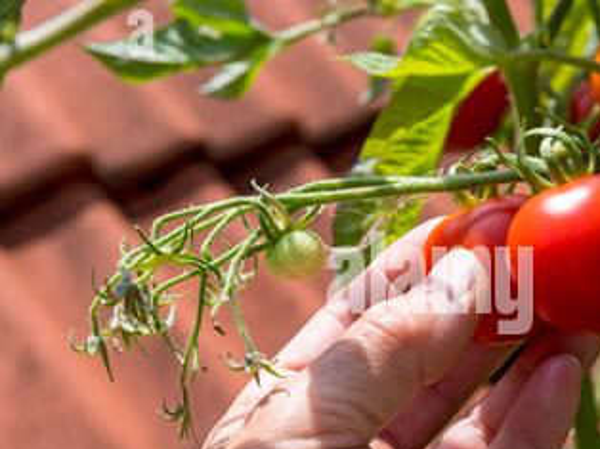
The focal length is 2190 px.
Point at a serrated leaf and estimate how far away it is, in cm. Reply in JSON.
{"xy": [178, 52], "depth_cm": 81.5}
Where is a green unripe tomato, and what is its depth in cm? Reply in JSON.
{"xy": [297, 255], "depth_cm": 60.9}
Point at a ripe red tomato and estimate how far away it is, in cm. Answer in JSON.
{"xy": [599, 253], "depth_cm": 61.0}
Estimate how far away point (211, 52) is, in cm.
82.4
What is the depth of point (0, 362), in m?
0.976
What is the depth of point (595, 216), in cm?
60.3
